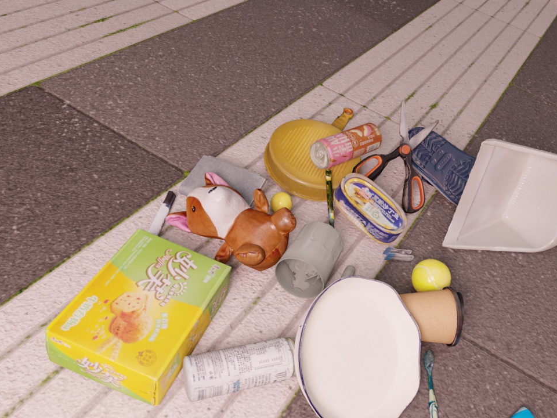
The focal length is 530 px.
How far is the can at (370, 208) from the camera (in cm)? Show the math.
Opposite edges: (341, 180), (402, 233)
Real size across the line of sight ~ 14.9 cm
Size in the image = sqrt((402 - 341)**2 + (233 - 180)**2) = 81 px
Distance = focal length * real size / size in the image = 530 * 14.9 / 81 = 97.5 cm
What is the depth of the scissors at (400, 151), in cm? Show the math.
Opposite edges: (404, 102), (353, 172)
Real size across the line of sight ~ 17.4 cm
Size in the image = sqrt((404 - 353)**2 + (172 - 102)**2) = 87 px
Distance = focal length * real size / size in the image = 530 * 17.4 / 87 = 106.0 cm
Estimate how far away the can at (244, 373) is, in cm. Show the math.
Opposite edges: (184, 379), (293, 358)
Real size across the line of sight ~ 14.7 cm
Size in the image = sqrt((293 - 184)**2 + (379 - 358)**2) = 111 px
Distance = focal length * real size / size in the image = 530 * 14.7 / 111 = 70.2 cm
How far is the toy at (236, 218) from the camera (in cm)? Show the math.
Opposite edges: (189, 193), (279, 259)
Real size across the line of sight ~ 18.2 cm
Size in the image = sqrt((279 - 189)**2 + (259 - 193)**2) = 112 px
Distance = focal length * real size / size in the image = 530 * 18.2 / 112 = 86.1 cm
